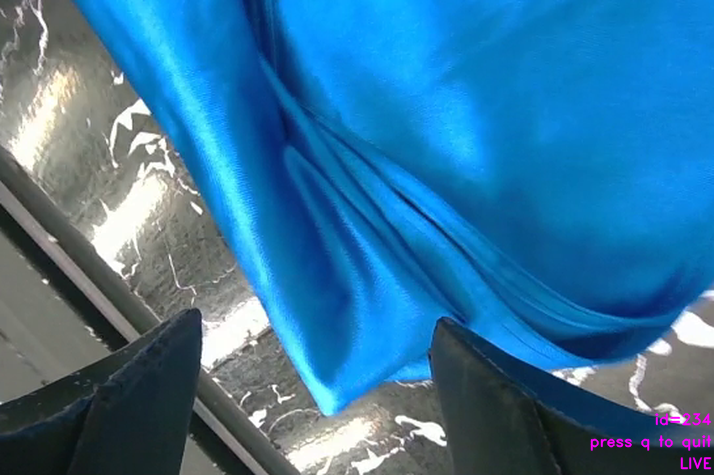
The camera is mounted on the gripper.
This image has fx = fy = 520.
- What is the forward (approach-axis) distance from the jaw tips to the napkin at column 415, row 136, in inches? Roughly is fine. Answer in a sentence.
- I'd say 2 inches.
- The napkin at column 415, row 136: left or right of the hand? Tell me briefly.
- right
